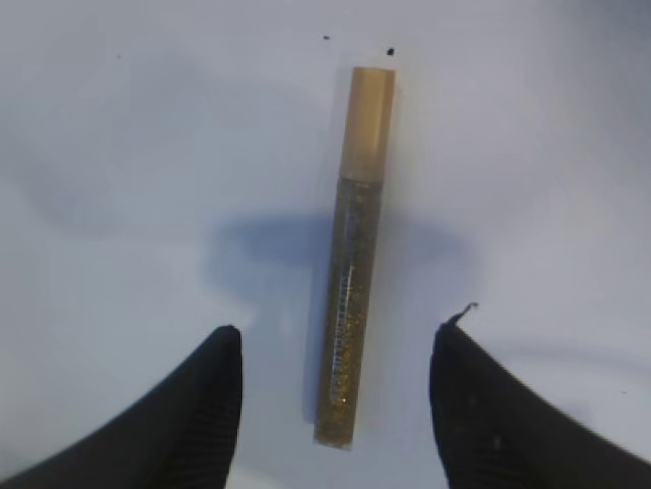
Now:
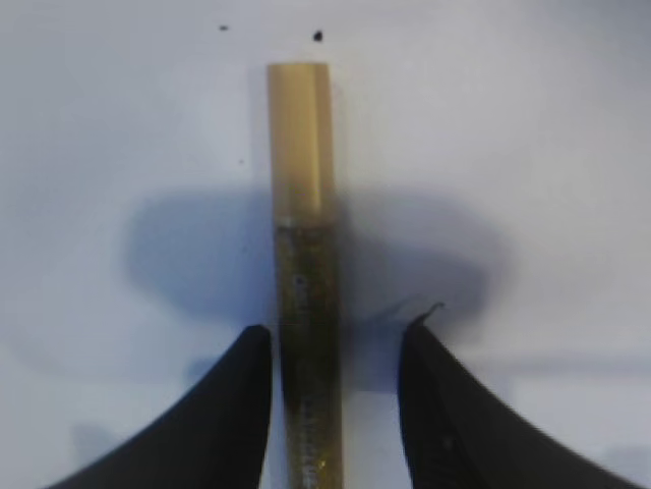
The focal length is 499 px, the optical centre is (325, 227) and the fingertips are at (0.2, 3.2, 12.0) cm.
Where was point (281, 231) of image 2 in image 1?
[344, 181]
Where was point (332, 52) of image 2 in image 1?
[398, 64]
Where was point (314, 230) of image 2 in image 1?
[368, 183]
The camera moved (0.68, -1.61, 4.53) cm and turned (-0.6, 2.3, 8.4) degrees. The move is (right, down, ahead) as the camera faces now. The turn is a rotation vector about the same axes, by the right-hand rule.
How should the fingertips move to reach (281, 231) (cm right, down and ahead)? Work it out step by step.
Match in image 1: (344, 181)
Lens distortion: small
Without the rotation = (344, 181) rotated by (0.6, -2.3, -8.4) degrees = (317, 175)
Shift in y = 175 - 231 = -56 px
Pixels from centre = 175 - 227 = -52 px
Depth = (focal length * move down - pixels from centre * move ahead) / shift = (499 * (-1.61) - (-52) * 4.53) / (-56) = (-803.39 - (-235.56)) / (-56) = -567.83 / (-56) = 10.1 cm
Right of the camera = (x - centre x) * depth / focal length = (281 - 325) * 10.1 / 499 = -0.9 cm
Down from the camera = (y - centre y) * depth / focal length = (231 - 227) * 10.1 / 499 = 0.1 cm
From the fingertips = (right, down, depth) - fingertips = (-0.9, 0.1, 10.1) - (0.2, 3.2, 12.0) = (-1.1, -3.1, -1.9) cm
Between the fingers? no
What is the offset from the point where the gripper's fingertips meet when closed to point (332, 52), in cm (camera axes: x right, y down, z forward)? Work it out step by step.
Match in image 1: (398, 64)
Lens distortion: small
Without the rotation = (398, 64) rotated by (0.6, -2.3, -8.4) degrees = (353, 51)
Shift in x = 353 - 332 = 21 px
Pixels from centre = 353 - 325 = 28 px
Depth = (focal length * move right - pixels from centre * move ahead) / shift = (499 * 0.68 - 28 * 4.53) / 21 = (339.32 - 126.84) / 21 = 212.48 / 21 = 10.1 cm
Right of the camera = (x - centre x) * depth / focal length = (332 - 325) * 10.1 / 499 = 0.1 cm
Down from the camera = (y - centre y) * depth / focal length = (52 - 227) * 10.1 / 499 = -3.5 cm
From the fingertips = (right, down, depth) - fingertips = (0.1, -3.5, 10.1) - (0.2, 3.2, 12.0) = (-0.1, -6.7, -1.9) cm
Between the fingers? no
